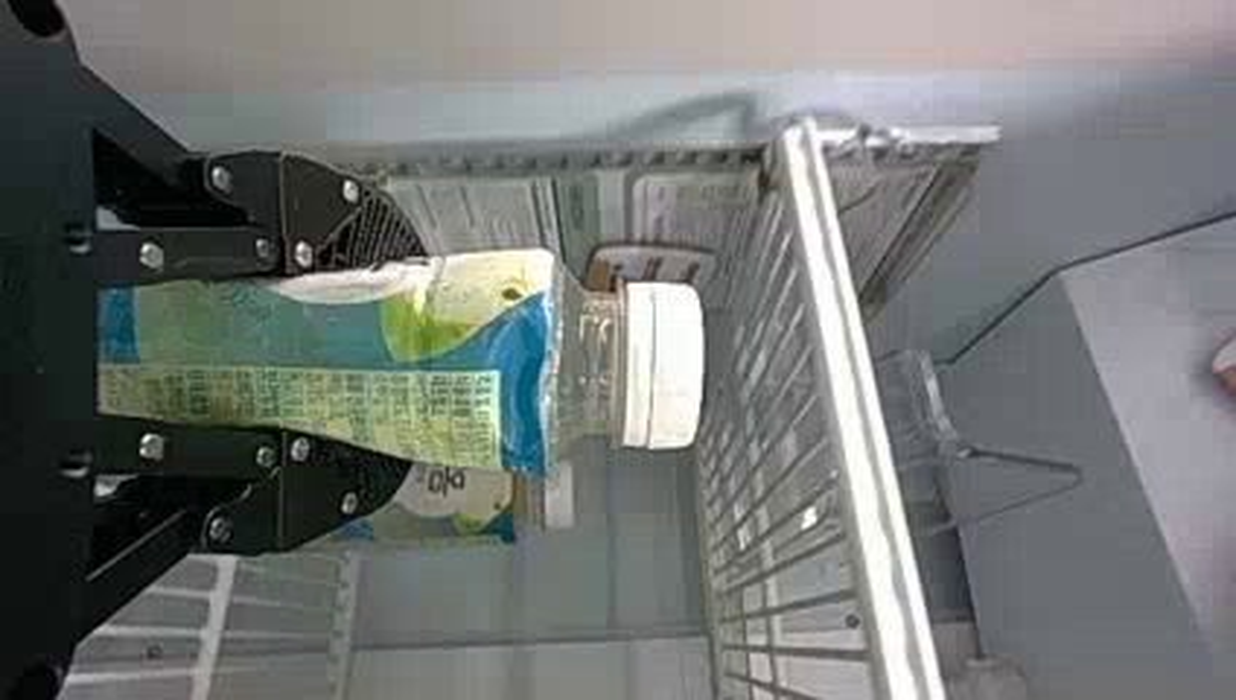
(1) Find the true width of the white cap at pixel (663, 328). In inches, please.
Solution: About 0.7 inches
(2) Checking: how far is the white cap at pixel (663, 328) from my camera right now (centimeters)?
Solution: About 14.6 centimeters
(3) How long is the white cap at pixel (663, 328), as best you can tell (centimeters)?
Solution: About 3.9 centimeters
